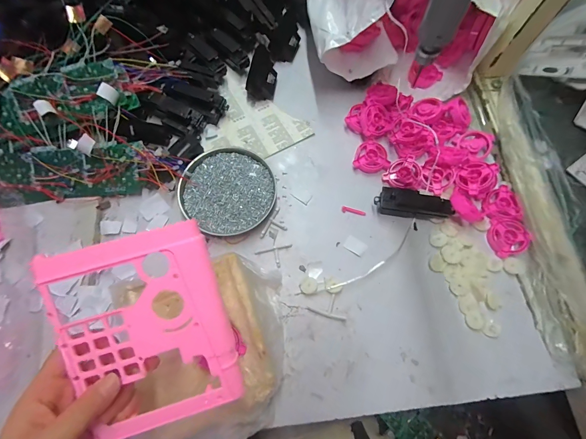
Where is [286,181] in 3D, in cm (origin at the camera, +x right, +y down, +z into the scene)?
(-1.0, -5.9, 45.0)

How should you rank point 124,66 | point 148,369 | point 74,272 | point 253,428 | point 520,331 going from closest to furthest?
point 74,272, point 148,369, point 253,428, point 520,331, point 124,66

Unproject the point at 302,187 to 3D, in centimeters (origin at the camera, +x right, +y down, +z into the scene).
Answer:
(1.5, -4.9, 44.8)

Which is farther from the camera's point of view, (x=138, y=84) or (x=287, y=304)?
(x=138, y=84)

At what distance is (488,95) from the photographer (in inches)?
19.03

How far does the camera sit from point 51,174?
0.426 metres

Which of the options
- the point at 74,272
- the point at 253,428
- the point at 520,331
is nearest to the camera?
the point at 74,272

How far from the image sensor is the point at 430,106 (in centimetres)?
46.5

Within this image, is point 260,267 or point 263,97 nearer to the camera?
point 260,267

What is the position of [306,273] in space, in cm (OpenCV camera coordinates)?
(1.8, 7.4, 40.2)

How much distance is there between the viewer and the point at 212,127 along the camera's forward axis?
1.566 feet

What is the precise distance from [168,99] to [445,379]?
0.558 meters

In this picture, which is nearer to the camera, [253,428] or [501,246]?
[253,428]

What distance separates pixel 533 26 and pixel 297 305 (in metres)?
0.510

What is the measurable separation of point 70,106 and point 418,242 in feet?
1.756

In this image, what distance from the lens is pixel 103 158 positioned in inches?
16.28

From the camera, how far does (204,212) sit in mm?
424

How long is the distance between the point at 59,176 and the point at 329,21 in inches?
17.73

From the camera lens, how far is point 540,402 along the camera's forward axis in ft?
1.898

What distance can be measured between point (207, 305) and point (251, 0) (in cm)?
50.1

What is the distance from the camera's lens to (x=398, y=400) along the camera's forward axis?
34.8cm

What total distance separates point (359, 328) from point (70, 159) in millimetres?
469

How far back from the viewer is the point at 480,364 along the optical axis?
0.365 m
